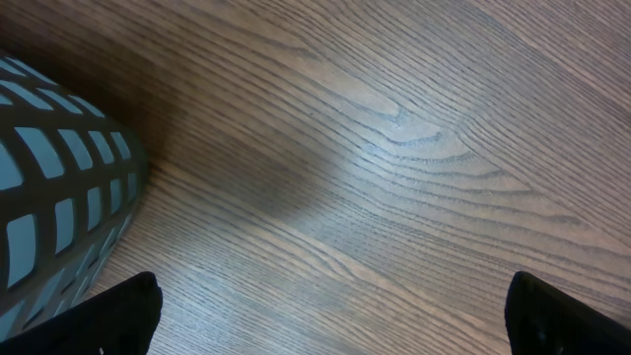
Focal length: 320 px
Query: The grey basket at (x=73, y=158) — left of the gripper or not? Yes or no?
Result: yes
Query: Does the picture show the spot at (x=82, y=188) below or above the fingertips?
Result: above
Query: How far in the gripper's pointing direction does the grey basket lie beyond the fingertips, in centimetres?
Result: 5.0 cm
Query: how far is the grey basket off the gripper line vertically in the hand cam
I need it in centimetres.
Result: up by 2.2 cm
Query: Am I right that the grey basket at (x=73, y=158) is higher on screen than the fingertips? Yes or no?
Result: yes
